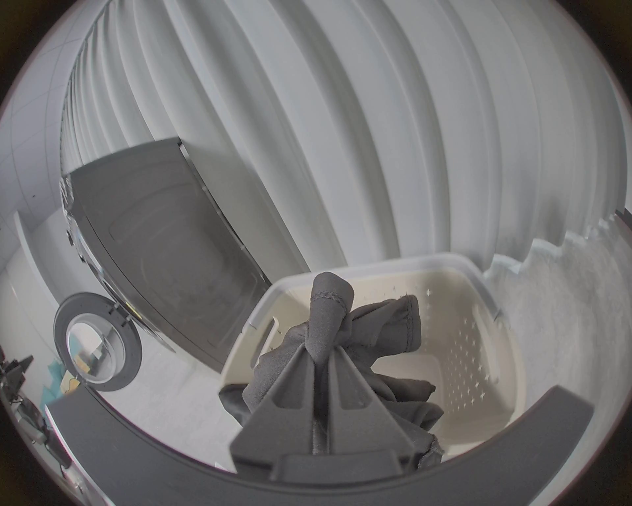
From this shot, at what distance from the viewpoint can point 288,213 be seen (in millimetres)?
519

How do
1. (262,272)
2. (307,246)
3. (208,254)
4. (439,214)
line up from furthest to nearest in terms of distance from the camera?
(262,272) > (307,246) > (208,254) > (439,214)

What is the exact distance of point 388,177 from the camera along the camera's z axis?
1.350 ft

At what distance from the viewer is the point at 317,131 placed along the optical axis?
382mm

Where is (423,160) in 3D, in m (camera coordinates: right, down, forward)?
(0.255, -0.220, 0.336)

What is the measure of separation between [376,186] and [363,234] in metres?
0.148

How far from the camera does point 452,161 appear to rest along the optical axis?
34.1 cm

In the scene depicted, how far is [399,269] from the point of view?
0.900 ft

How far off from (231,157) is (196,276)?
397mm

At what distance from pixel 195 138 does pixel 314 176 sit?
0.422 meters

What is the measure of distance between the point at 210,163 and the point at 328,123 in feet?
1.312

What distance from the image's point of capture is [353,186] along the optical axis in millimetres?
421

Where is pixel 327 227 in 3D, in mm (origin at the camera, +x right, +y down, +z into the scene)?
(38, -87, 592)

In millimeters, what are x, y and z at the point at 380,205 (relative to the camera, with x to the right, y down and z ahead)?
(180, -132, 454)

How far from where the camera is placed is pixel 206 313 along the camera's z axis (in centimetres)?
42.1

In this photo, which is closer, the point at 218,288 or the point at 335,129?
the point at 335,129

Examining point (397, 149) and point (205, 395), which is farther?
point (205, 395)

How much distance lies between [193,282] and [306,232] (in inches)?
14.83

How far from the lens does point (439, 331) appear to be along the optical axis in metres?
0.303

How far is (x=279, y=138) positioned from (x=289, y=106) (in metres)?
0.095

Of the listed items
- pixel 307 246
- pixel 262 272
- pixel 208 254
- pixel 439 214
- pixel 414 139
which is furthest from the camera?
pixel 262 272

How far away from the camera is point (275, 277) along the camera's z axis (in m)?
0.708

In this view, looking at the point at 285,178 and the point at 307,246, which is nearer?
the point at 285,178
